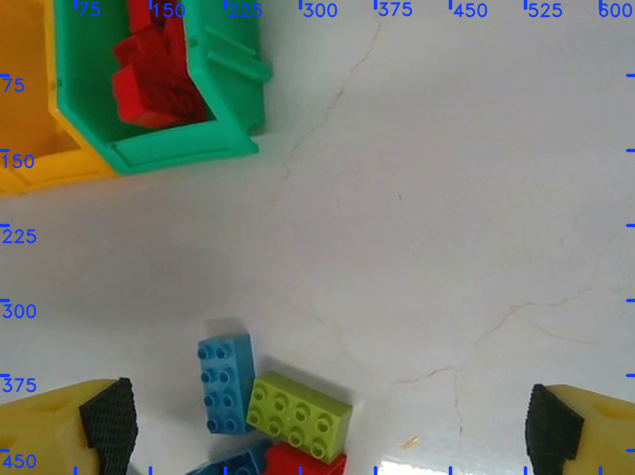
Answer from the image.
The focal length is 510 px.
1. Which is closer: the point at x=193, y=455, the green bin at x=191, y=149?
The green bin at x=191, y=149.
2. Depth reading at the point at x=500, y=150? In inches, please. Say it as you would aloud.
Eleven inches.
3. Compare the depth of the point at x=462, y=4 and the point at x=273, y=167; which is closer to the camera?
The point at x=462, y=4.
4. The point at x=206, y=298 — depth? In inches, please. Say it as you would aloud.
Fifteen inches.
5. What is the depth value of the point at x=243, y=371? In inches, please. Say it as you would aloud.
Fourteen inches.
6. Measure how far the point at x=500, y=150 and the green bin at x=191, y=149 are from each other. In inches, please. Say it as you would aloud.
Eight inches.
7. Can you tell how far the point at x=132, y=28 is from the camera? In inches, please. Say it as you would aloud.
Fourteen inches.
